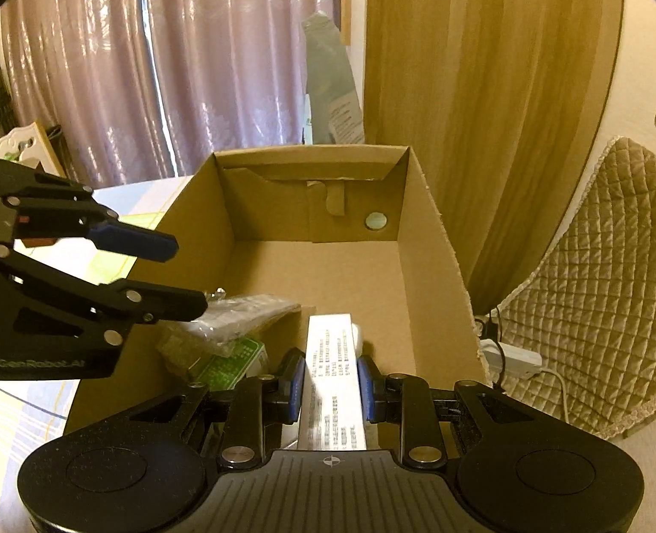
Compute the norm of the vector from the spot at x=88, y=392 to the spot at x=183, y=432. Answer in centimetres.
13 cm
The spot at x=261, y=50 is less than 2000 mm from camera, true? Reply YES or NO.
YES
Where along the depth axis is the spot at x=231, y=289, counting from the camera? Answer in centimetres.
34 cm
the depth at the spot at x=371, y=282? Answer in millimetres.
348 mm
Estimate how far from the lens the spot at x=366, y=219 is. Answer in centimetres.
37 cm
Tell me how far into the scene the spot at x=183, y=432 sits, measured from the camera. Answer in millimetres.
59 mm
